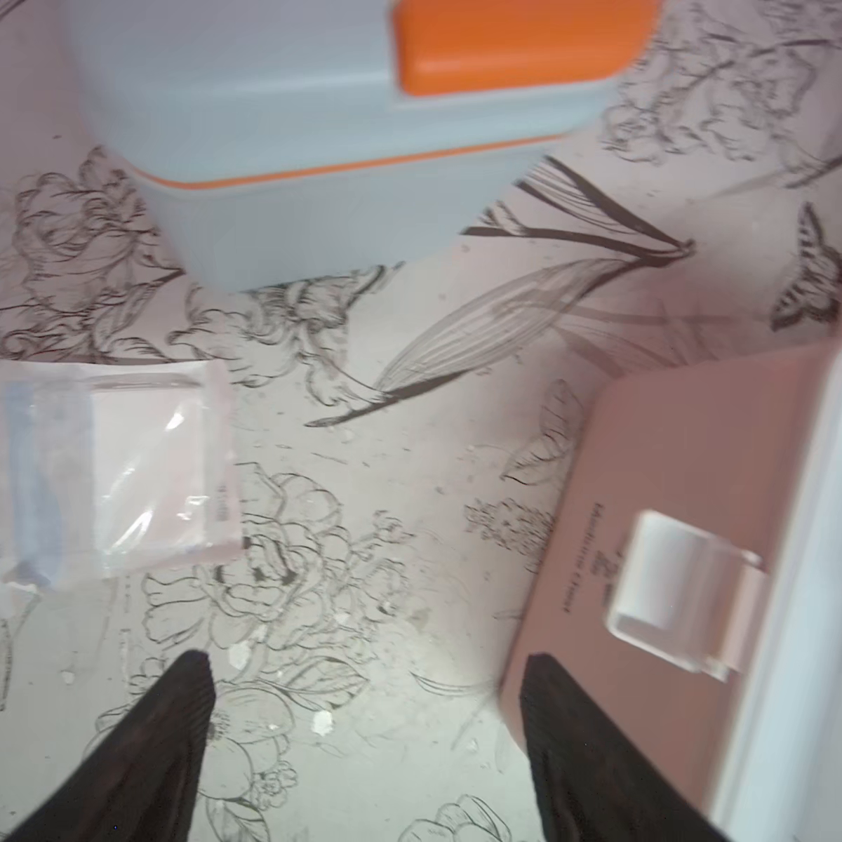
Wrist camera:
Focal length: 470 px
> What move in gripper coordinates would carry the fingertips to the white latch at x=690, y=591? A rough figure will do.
12 centimetres right, then 5 centimetres down, then 7 centimetres forward
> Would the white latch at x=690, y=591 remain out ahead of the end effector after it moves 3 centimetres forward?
yes
